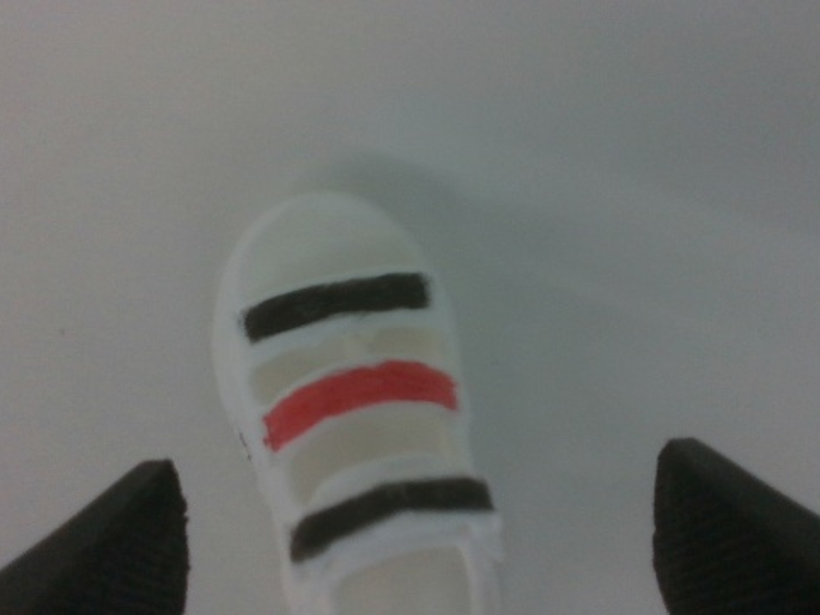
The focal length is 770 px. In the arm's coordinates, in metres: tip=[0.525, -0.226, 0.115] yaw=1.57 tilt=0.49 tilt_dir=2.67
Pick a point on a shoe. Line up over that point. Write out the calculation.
Shoe: pixel (352, 426)
Going straight down, the gripper lands at: (383, 478)
Offset right in the picture ≈ -0.005 m
Offset up in the picture ≈ 0.010 m
Picture right, in the arm's axes = (cos(yaw), sin(yaw)) = (cos(1.57), sin(1.57)) = (0.001, 1.000)
Picture up, in the arm's axes = (-sin(yaw), cos(yaw)) = (-1.000, 0.001)
Move = offset right * picture right + offset up * picture up = -0.005 * (0.001, 1.000) + 0.010 * (-1.000, 0.001) = (-0.010, -0.005) m
New position = tip + move = (0.525, -0.226) + (-0.010, -0.005) = (0.515, -0.231) m
Distance to move = sqrt((-0.010)^2 + (-0.005)^2) = 0.011 m
Lined up before the move (within 0.02 m)? 0.011 < 0.02, so yes
